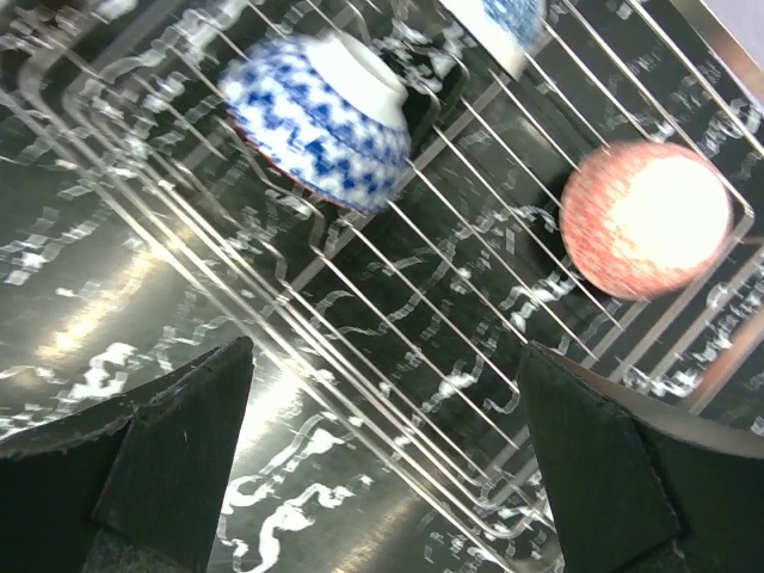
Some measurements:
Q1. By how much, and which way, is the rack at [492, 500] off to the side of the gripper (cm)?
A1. Close to 8.4cm to the right.

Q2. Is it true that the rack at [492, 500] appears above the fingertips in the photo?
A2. No.

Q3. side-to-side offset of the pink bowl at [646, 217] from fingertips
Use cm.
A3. From here, 16.7cm to the right.

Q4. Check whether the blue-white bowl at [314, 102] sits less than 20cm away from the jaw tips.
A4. Yes

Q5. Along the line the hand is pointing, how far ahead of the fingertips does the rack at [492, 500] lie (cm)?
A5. 2.7cm from the fingertips.

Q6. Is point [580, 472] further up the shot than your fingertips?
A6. No.

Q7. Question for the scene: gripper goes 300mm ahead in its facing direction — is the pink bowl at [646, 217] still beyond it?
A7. No

